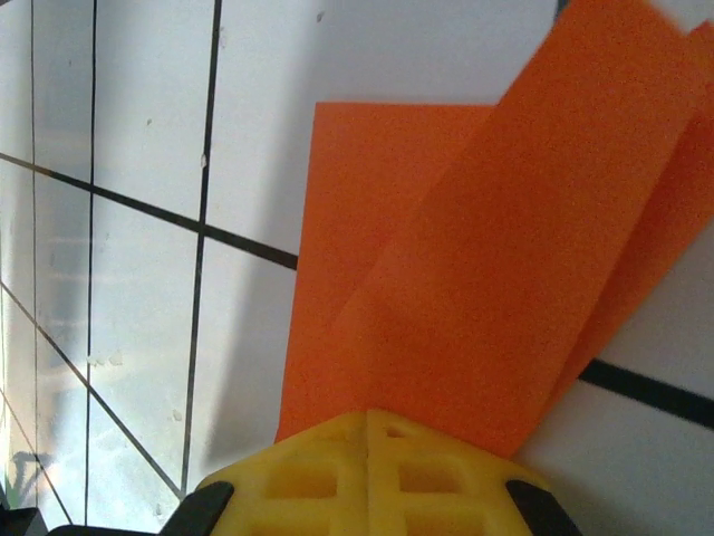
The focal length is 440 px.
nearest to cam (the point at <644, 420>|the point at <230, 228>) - The point at <644, 420>
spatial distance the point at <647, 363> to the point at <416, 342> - 3.4 cm
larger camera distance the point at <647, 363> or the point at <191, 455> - The point at <191, 455>
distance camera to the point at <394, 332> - 8.0 cm
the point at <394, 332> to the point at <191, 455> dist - 11.2 cm
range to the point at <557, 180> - 6.1 cm
